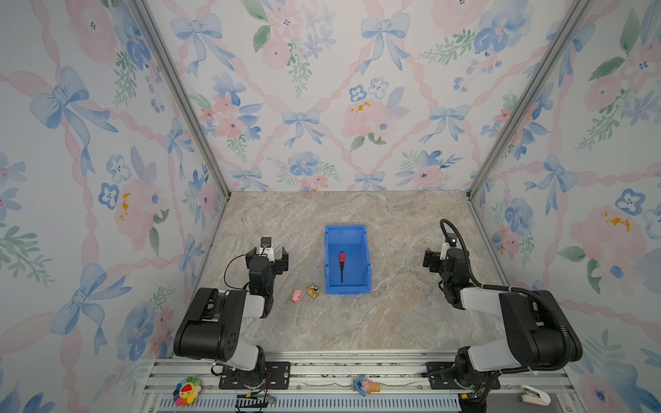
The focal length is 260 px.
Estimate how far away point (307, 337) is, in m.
0.83
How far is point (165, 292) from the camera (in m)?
0.82
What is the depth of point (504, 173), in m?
1.04
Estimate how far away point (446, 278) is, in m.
0.77
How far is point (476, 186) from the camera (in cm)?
119.2
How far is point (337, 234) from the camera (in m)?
1.10
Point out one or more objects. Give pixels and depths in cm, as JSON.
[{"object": "ice cream cone toy", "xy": [365, 386], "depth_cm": 71.2}]
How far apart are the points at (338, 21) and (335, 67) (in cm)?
12.4
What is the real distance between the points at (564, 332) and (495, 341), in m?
0.16
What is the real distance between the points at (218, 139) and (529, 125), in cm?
115.9
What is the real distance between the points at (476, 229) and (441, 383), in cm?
64.0
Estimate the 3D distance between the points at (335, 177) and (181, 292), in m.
0.77
